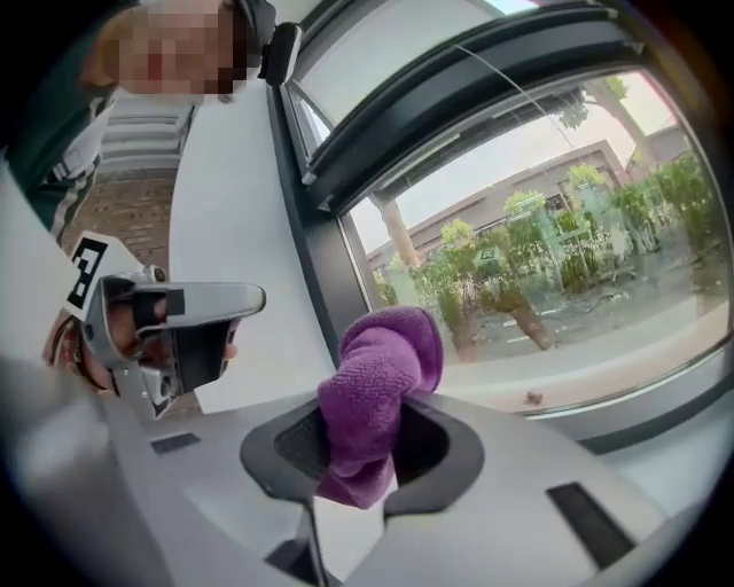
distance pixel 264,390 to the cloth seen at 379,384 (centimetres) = 29.7
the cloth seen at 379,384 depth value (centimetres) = 7.4
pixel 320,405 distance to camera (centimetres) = 7.5
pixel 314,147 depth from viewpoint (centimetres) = 38.3
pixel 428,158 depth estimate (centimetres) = 27.7
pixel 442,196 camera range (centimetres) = 28.8
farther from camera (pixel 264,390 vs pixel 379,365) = pixel 264,390
